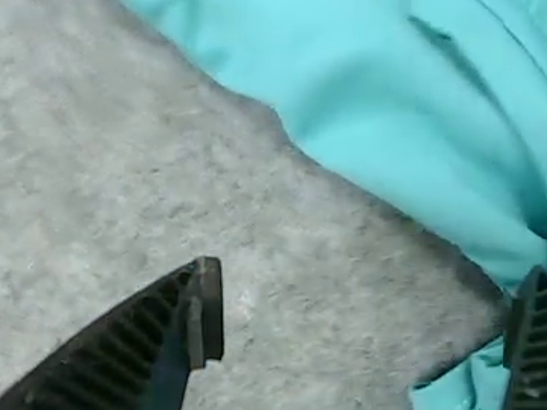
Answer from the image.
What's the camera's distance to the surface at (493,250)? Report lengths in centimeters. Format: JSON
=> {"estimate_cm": 18}
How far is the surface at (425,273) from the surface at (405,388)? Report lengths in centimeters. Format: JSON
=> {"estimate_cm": 4}
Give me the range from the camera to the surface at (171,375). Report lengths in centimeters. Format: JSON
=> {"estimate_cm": 11}
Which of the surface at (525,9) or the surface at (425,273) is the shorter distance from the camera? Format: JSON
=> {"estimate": "surface at (525,9)"}
